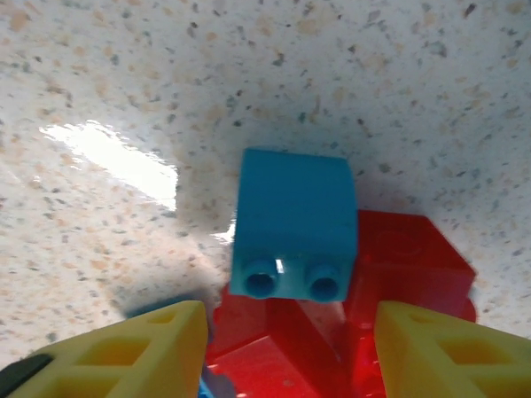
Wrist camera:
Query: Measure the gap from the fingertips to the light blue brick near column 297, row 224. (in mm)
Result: The fingertips are 26 mm from the light blue brick near column 297, row 224.
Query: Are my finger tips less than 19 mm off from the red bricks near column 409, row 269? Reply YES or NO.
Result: NO
